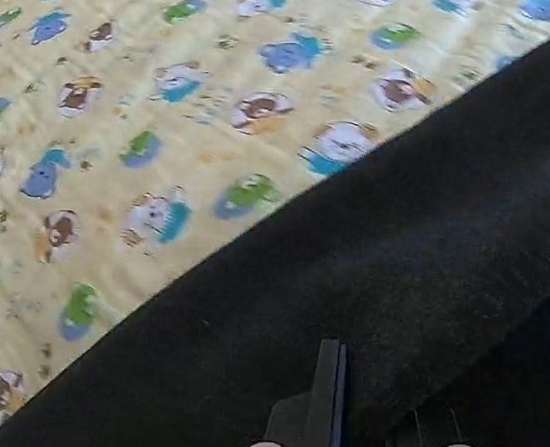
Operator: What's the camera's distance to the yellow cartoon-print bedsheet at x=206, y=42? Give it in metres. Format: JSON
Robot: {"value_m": 0.304}
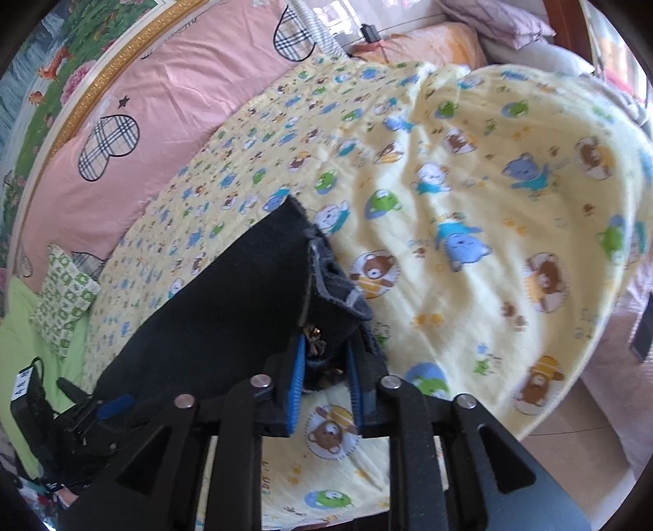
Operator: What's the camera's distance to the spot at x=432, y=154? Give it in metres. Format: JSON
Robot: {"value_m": 0.174}
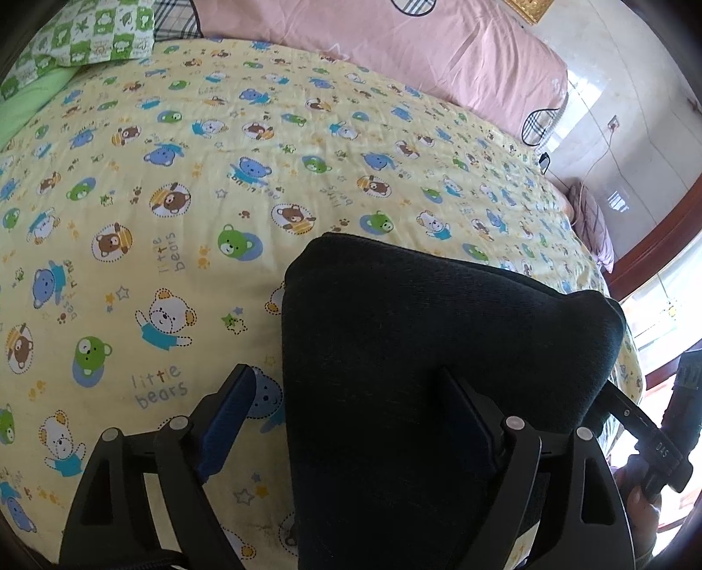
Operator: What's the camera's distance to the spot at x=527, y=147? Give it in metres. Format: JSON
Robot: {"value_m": 0.532}
